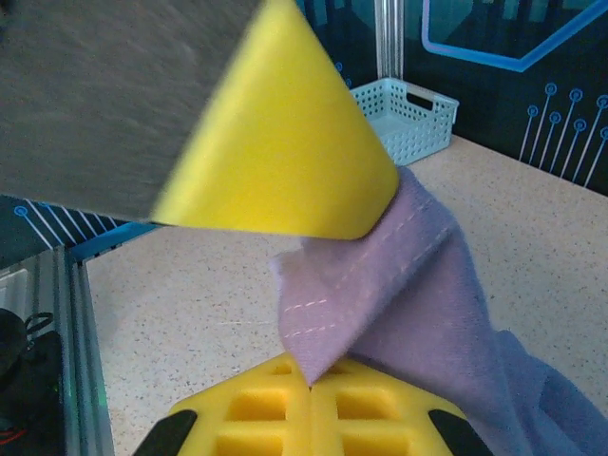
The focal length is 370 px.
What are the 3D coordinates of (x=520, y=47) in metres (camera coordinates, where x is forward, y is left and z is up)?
(0.556, -0.324, 0.278)

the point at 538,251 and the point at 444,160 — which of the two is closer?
the point at 538,251

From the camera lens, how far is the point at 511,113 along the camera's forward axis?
0.613 metres

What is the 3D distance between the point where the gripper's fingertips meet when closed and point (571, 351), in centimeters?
39.7

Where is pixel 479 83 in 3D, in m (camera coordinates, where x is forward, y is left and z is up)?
(0.641, -0.302, 0.259)

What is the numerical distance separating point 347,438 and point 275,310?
42.3 centimetres

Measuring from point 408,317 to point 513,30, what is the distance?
0.640 metres

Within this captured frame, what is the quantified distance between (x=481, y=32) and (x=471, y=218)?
315 millimetres

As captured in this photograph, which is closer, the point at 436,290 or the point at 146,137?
the point at 146,137

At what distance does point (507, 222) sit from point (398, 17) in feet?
1.535

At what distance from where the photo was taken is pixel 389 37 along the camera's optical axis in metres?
0.754

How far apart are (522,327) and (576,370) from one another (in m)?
0.060

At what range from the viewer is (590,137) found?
1.713 feet

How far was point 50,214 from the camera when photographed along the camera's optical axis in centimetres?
62.4

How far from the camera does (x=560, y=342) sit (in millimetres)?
381

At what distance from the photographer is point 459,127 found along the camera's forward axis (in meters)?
0.723

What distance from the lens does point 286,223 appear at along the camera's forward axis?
0.189 feet

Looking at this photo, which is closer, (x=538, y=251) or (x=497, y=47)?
(x=538, y=251)

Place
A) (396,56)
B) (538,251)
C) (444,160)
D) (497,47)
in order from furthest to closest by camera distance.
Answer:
(396,56), (444,160), (497,47), (538,251)

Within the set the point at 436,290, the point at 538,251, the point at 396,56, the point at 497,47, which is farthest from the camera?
the point at 396,56

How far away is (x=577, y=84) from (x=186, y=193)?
636mm

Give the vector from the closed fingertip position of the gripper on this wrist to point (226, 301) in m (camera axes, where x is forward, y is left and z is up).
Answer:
(0.403, 0.107, -0.059)

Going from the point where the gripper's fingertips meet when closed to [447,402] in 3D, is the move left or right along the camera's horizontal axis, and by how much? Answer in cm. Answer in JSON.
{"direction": "right", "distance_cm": 2.4}

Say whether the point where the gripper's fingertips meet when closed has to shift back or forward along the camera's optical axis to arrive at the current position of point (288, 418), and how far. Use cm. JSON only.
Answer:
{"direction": "back", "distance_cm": 3.2}

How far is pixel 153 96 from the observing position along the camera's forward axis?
0.149 ft

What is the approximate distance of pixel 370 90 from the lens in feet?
2.551

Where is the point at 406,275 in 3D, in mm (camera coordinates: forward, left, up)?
(71, -19, -8)
